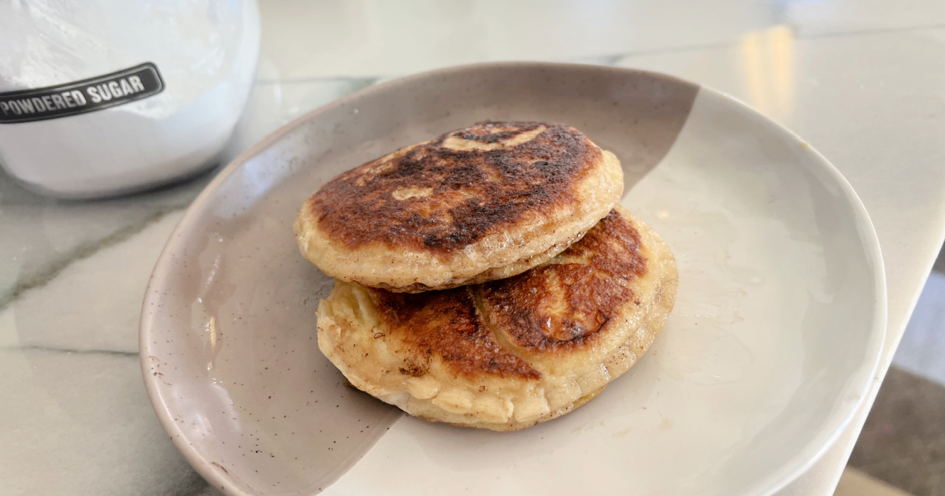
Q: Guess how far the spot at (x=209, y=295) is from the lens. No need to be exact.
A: That's 21 centimetres.
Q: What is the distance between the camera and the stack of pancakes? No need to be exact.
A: Maybe 19 centimetres.
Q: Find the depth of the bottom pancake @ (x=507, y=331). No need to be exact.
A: Roughly 19 centimetres from the viewpoint.
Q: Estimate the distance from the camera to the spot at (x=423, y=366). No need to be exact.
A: Depth: 19 centimetres.
